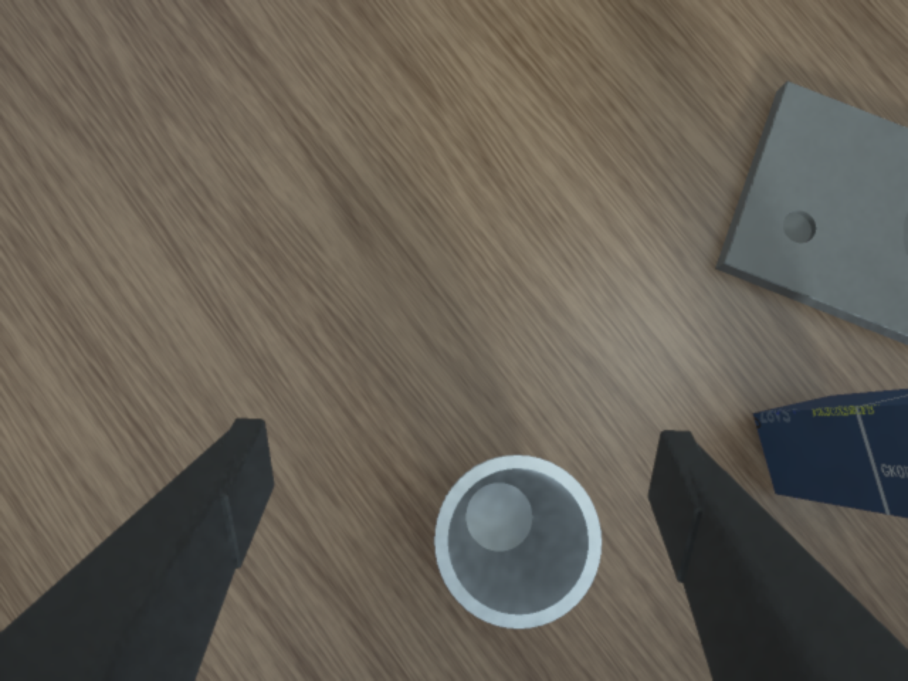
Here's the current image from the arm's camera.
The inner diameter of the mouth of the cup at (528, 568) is 4.4 centimetres.
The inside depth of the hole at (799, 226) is 0.4 centimetres.
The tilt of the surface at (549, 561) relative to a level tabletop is 80°.
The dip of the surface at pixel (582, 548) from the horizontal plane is 85°.
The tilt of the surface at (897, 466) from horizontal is 90°.
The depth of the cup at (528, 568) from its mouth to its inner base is 5.6 centimetres.
